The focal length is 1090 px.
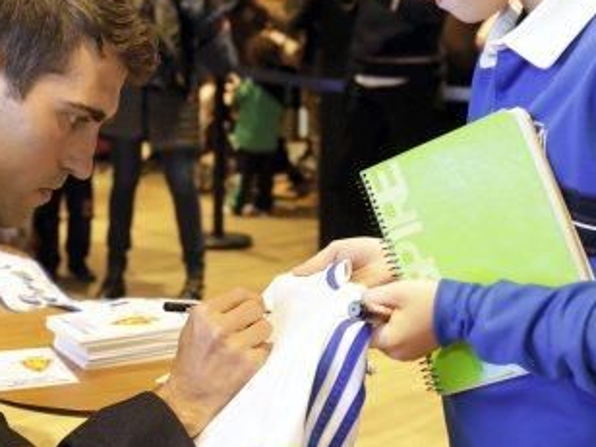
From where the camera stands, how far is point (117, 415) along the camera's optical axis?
3.87 feet

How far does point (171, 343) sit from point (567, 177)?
105 centimetres

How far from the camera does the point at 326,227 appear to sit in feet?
18.3

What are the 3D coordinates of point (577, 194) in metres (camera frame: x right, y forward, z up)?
(0.27, 1.09, 0.03)

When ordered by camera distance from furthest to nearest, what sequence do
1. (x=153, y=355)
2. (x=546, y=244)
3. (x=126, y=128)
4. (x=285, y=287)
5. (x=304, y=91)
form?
(x=304, y=91), (x=126, y=128), (x=153, y=355), (x=285, y=287), (x=546, y=244)

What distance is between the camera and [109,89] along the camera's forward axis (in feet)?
4.12

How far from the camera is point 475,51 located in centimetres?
482

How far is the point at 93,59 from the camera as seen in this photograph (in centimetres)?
121

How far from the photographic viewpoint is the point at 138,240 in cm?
615

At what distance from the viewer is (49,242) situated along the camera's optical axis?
5.40 meters

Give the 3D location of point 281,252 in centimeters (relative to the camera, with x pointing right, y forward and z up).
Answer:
(-10, 600, -16)

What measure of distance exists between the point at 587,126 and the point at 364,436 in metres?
2.56

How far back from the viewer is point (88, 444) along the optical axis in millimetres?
1143

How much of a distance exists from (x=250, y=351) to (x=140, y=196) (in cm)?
642

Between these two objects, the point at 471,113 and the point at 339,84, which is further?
the point at 339,84

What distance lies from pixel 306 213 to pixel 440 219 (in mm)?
6028

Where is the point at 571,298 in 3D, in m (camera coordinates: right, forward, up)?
(0.25, 1.03, -0.07)

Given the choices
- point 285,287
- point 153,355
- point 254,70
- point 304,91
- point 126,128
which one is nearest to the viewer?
point 285,287

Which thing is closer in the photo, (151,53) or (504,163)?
(504,163)

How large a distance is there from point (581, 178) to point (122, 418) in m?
0.53

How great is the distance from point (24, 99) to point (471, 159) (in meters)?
0.49

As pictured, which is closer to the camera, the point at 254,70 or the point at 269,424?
the point at 269,424

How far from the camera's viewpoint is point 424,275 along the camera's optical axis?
3.85ft
